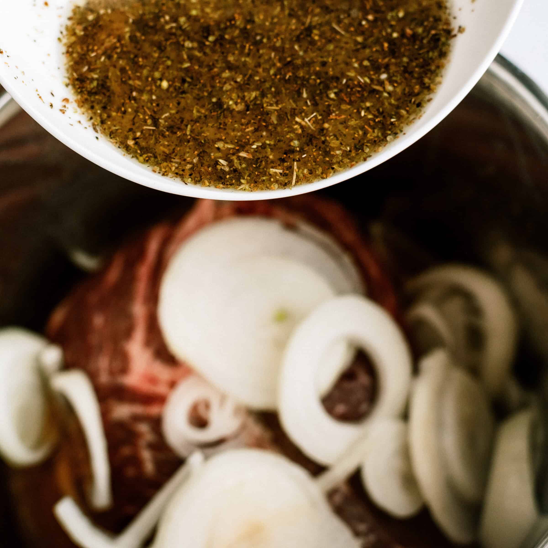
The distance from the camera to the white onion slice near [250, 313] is 27 cm.
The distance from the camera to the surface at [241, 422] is 27 cm.
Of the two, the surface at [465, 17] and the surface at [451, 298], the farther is the surface at [451, 298].
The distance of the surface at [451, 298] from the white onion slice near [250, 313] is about 8 cm.
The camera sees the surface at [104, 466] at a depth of 26 cm.
